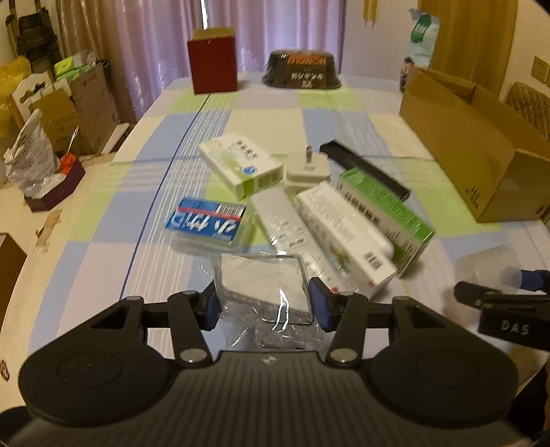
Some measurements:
Q1. Along the viewing direction, how far away is point (x=445, y=63)? Roughly is fine. Use a full sentence.
A1. The distance between the lens and point (x=445, y=63) is 61 cm.

Q2. Of point (x=149, y=43) and point (x=395, y=163), which sits deeper in the scene? Use a full sentence.
A2. Seen from the camera, of point (x=149, y=43) and point (x=395, y=163) the further one is point (x=149, y=43).

Q3. In this image, is point (x=170, y=21) over 80 cm away from the camera? Return a boolean.
A3. True

